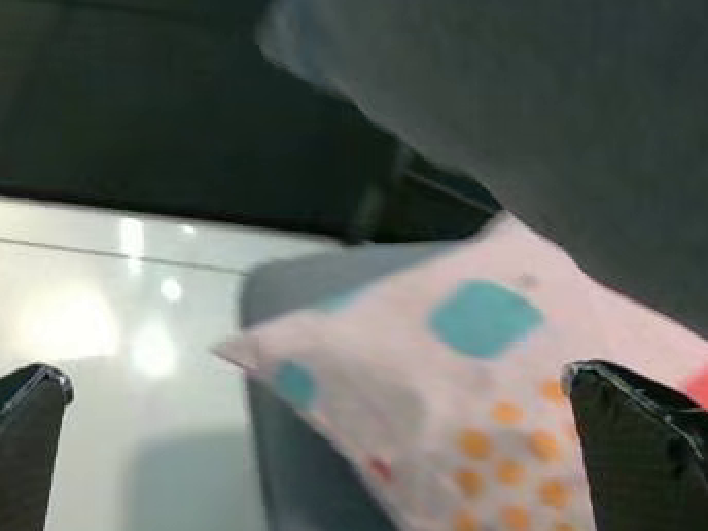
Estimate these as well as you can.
**Find the depth of the point at 437,264. [cm] Roughly is fine.**
47 centimeters from the camera.

**Need depth of the pink pillow at 527,494 from the camera. [cm] Roughly is fine.**
37 centimeters from the camera.

**The point at 494,287 or the point at 13,245, farther from camera?**
The point at 13,245 is farther.

**Between the pink pillow at 527,494 and the point at 657,126, what's the distance? [cm] Roughly is fine.**
My estimate is 25 centimeters.

**What's the z-distance of the point at 501,387 from the camera? [cm] Roughly is fine.**
Close to 40 centimeters.

**How far is the point at 320,375 from me, looking through this camera? [cm] Roughly is fine.**
About 44 centimeters.

**Report the depth value at the point at 132,367. [cm] Roughly is fine.**
It's 100 centimeters away.

